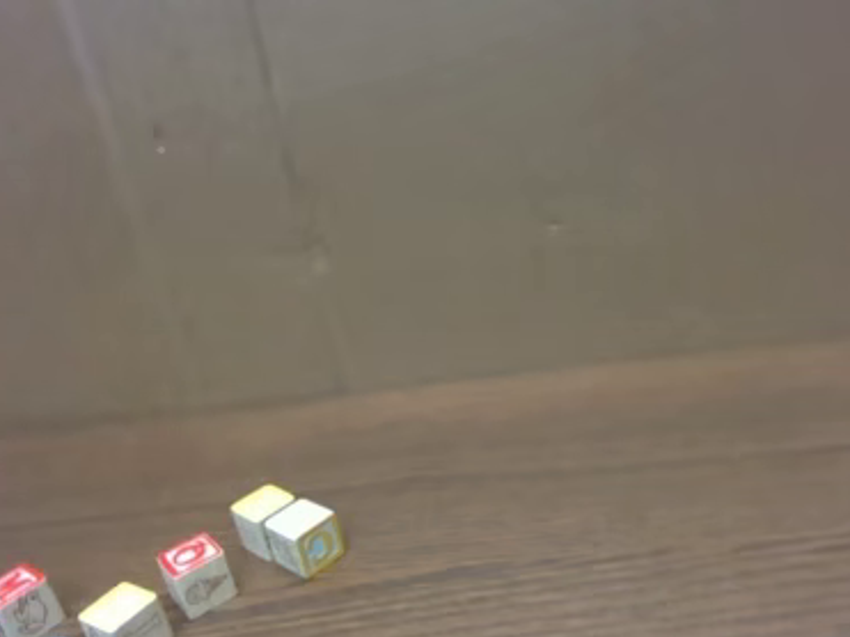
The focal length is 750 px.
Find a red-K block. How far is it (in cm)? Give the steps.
Pixel: (179, 560)
Edges: (163, 568), (216, 541)
Size in pixels = sqrt((216 - 163)**2 + (568 - 541)**2) = 59 px
Physical size ~ 3.1 cm
Distance from the camera = focal length * physical size / size in pixels = 750 * 3.1 / 59 = 39.4 cm
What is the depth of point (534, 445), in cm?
51.3
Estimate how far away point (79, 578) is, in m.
0.463
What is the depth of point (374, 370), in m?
0.645
